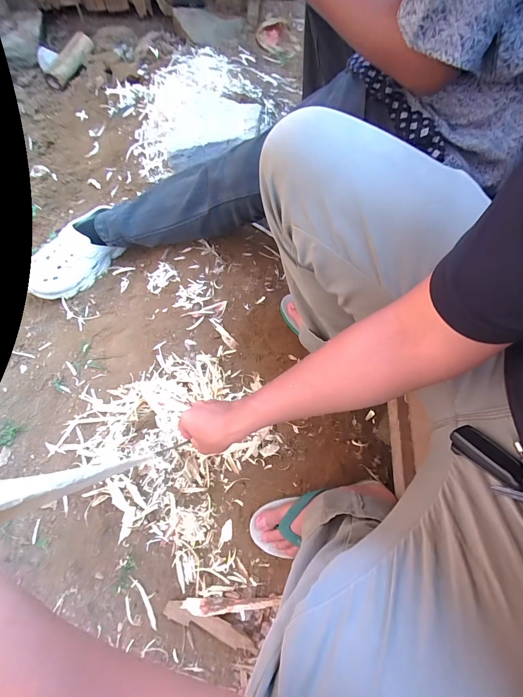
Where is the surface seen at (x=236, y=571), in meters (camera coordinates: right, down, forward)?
(-0.046, 0.407, 0.574)

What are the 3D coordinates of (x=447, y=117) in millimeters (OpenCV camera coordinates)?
(297, -369, 501)

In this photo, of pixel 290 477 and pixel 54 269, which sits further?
pixel 54 269

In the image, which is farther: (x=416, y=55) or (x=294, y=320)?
(x=294, y=320)

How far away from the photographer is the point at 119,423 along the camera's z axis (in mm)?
612

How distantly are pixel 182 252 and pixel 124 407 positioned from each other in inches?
14.55

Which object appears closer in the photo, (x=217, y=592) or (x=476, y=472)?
(x=476, y=472)

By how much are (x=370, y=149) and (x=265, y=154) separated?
112 mm

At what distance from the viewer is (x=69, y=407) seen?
0.643 m

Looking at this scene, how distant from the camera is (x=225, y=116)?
2.628 feet

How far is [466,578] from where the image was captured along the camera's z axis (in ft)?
0.803

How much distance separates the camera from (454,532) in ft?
0.900

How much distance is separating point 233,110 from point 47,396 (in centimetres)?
81.6

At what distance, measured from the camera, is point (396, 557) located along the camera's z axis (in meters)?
0.264

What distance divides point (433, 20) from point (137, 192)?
2.338 feet

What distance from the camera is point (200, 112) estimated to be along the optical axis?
2.713ft

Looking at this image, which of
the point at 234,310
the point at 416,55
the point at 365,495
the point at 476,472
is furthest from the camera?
the point at 234,310

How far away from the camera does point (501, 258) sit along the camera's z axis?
20.9 centimetres

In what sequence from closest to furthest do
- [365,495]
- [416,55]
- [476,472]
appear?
[476,472]
[416,55]
[365,495]

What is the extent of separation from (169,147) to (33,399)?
72.8 centimetres

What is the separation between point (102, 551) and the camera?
577 millimetres

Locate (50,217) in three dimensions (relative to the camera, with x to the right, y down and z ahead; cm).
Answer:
(-57.8, -35.9, 86.2)

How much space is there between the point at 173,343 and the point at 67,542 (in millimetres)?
416
